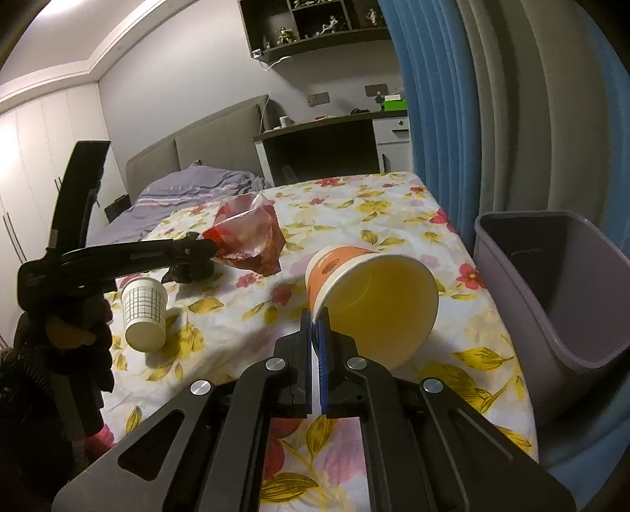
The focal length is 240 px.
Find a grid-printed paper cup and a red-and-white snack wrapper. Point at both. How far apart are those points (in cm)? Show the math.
Grid-printed paper cup: pixel (145, 295), depth ≈ 23.3 cm
Red-and-white snack wrapper: pixel (246, 233), depth ≈ 20.4 cm
Difference across the image ≈ 15.2 cm
Depth difference = 23.3 - 20.4 = 2.9 cm
Total distance = √(difference across the image² + depth difference²) = √(15.2² + 2.9²) = 15.5 cm
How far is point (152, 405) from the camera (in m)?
0.164
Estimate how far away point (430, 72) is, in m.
0.563
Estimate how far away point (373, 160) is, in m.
1.373
